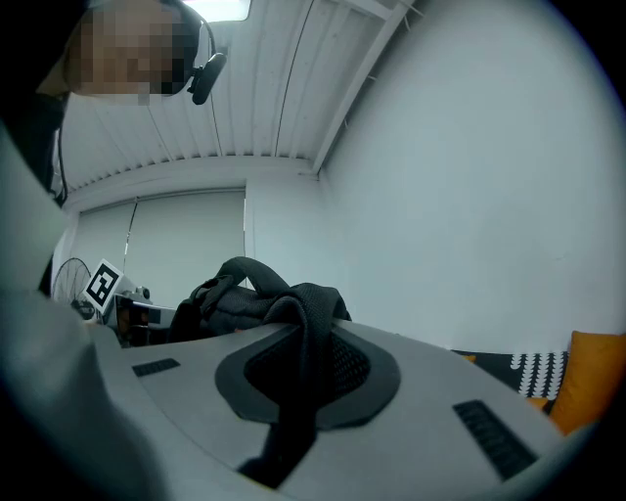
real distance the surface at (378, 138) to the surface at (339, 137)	0.67 meters
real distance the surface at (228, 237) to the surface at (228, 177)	0.72 meters
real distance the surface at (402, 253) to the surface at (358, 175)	0.81 meters
